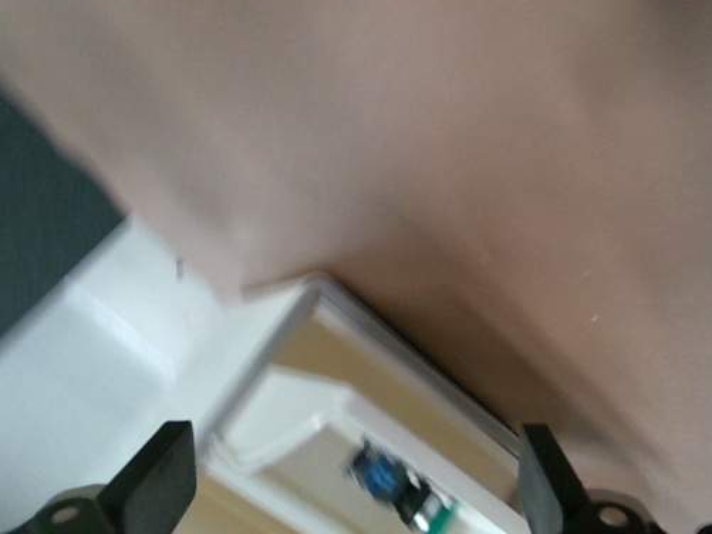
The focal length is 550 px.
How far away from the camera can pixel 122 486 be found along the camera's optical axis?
122mm

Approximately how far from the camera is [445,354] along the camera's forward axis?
434 mm

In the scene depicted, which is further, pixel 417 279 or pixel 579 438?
pixel 579 438

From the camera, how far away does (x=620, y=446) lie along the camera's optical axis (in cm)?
36.3

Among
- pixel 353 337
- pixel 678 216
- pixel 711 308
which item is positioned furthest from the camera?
pixel 353 337

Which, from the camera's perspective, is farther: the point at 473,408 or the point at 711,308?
the point at 473,408

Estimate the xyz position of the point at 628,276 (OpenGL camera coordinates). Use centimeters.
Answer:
(10.9, -0.4, -21.4)

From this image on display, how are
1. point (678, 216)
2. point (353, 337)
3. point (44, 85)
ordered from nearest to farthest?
1. point (678, 216)
2. point (353, 337)
3. point (44, 85)

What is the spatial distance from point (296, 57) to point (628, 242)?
0.16 metres

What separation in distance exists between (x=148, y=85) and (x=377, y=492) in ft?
1.13

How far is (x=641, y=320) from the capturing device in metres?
0.23

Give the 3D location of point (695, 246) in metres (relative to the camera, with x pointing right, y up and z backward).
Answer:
(0.115, 0.007, -0.179)

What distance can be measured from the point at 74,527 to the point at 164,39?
264 millimetres

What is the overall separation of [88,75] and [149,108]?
0.07 m

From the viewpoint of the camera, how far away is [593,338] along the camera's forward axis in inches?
10.68

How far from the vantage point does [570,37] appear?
0.15 m

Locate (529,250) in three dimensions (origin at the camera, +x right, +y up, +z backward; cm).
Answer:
(7.8, 0.7, -24.4)

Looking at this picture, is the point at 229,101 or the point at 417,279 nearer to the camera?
the point at 229,101

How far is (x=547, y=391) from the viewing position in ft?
1.19

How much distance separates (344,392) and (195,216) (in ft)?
1.01

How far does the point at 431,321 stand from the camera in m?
0.39

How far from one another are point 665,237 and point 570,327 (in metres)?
0.10

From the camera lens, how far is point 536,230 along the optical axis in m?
0.23
